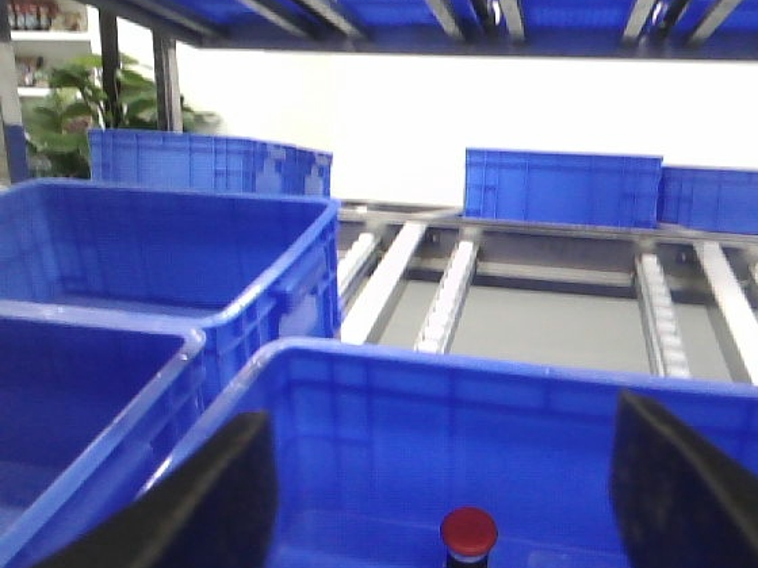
Figure out if the end effector must move up or down in its own image frame to point at the red button. Tell me briefly. It has to go down to point at the red button.
Lateral offset, tool tip to the red button? [centimeters] Roughly is fine. Tell me briefly. Probably 2 cm right.
